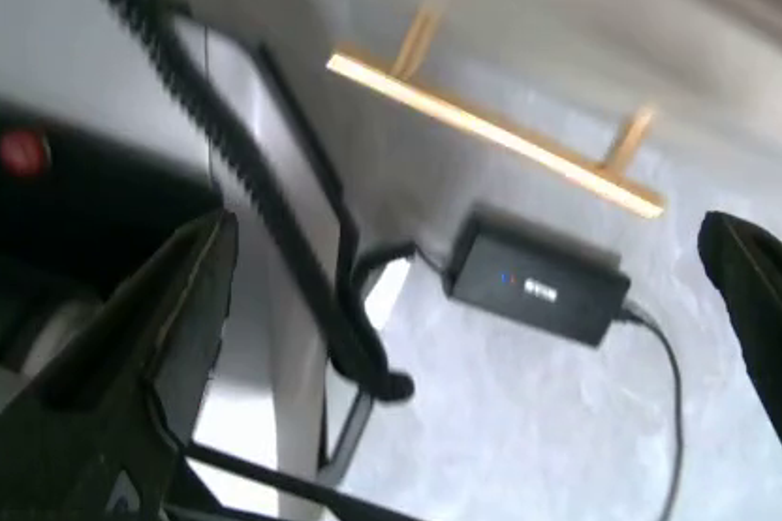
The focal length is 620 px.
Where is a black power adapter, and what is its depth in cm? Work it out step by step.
Position in the image: (540, 275)
Opposite edges: (521, 322), (551, 237)
Span in pixels = √((551 - 521)² + (322 - 237)²) = 90 px
True span ≈ 11.8 cm
Depth = focal length × true span / span in pixels = 620 × 11.8 / 90 = 81.3 cm
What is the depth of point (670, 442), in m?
0.932
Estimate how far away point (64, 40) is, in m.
0.414
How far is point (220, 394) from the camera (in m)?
0.506
